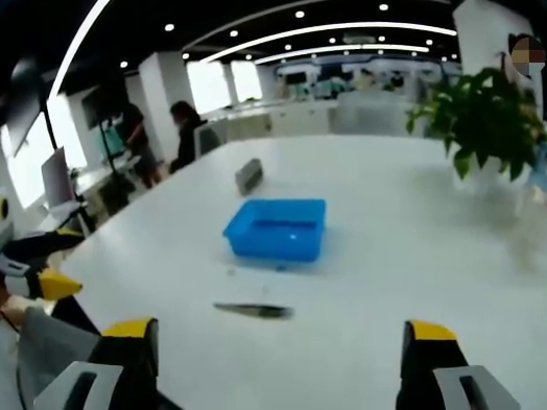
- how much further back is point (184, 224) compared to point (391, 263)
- Around 0.8ft deeper.
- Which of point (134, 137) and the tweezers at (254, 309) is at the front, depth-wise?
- The nearer one is the tweezers at (254, 309).
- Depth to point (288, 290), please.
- I'd say 1.0ft.
